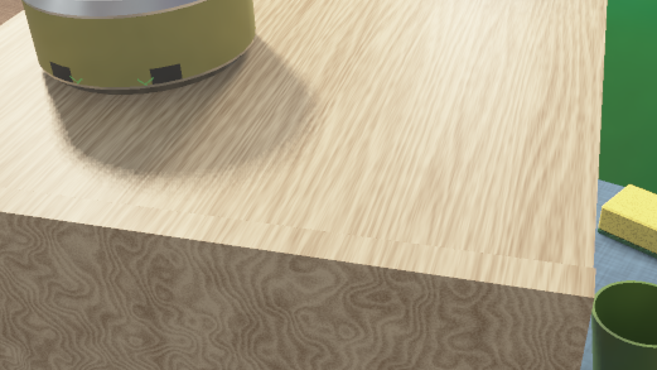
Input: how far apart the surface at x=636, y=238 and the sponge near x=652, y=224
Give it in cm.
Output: 2.7
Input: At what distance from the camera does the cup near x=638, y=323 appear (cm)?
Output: 79.5
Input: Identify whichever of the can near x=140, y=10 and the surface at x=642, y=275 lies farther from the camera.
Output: surface at x=642, y=275
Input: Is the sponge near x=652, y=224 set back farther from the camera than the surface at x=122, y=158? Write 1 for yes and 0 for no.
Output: 1
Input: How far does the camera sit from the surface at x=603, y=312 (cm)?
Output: 78.3
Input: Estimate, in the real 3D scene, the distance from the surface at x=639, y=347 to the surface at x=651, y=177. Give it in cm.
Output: 71.9
